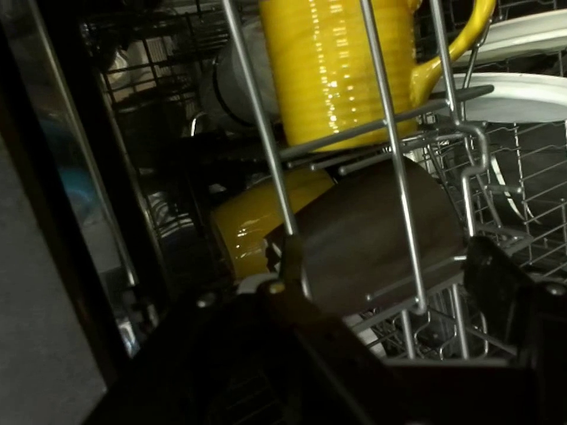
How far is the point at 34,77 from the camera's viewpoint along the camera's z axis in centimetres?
16.5

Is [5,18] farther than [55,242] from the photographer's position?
Yes

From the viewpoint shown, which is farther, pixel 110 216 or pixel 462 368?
pixel 110 216

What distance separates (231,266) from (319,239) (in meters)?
0.137

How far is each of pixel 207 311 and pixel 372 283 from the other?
0.474ft

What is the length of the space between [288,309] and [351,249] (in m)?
0.140

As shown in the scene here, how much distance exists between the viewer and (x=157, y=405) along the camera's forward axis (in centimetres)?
8.2

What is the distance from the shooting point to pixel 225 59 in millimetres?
352

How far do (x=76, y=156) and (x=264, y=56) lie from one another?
178 mm

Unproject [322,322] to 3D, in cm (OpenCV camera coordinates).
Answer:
(0.9, 2.5, 9.8)

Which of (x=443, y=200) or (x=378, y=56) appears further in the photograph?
(x=443, y=200)

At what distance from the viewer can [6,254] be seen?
0.396 ft

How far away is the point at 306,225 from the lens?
10.28 inches

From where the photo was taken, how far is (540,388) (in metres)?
0.076

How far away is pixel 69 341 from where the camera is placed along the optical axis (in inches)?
5.08

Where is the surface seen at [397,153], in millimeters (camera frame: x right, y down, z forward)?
(50, -26, 189)

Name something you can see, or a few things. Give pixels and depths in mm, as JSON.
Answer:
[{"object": "matte dark-brown vessel", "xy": [385, 229], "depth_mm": 249}, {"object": "yellow mug", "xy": [337, 76], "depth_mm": 217}]

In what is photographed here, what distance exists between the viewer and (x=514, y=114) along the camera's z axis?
1.697 ft
